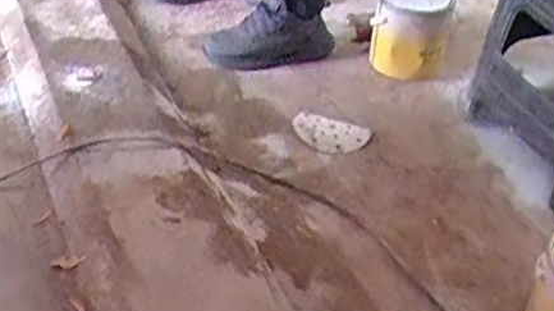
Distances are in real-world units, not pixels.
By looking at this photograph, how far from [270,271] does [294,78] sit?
612mm

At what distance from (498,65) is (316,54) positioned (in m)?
0.420

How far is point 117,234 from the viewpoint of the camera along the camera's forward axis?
1129 mm

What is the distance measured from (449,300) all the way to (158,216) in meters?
0.453

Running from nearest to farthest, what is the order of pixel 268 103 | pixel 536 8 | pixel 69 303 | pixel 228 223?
pixel 69 303 → pixel 228 223 → pixel 536 8 → pixel 268 103

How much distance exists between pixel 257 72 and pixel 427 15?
382mm

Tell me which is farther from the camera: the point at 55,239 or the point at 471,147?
the point at 471,147

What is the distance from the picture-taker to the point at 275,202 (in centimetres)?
125.2

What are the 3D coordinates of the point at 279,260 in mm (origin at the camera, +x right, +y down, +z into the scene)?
(4, 157, 1138)

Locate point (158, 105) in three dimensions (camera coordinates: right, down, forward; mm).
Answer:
(-224, -94, 1449)

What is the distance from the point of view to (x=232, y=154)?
4.427ft

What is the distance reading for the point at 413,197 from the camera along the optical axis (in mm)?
1290

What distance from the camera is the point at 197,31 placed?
68.86 inches

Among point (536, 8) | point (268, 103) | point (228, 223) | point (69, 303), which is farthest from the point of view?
point (268, 103)

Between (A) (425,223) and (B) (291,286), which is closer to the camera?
(B) (291,286)

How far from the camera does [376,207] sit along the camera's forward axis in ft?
4.132

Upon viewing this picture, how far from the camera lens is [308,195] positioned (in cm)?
127.5

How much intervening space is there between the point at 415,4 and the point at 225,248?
67.1cm

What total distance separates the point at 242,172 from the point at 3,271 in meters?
0.412

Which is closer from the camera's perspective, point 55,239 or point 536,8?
point 55,239

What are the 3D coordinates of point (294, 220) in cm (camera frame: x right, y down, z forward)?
(2.9, 10.4, 120.8)

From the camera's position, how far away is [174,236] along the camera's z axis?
1.132 metres

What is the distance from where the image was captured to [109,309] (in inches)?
40.55
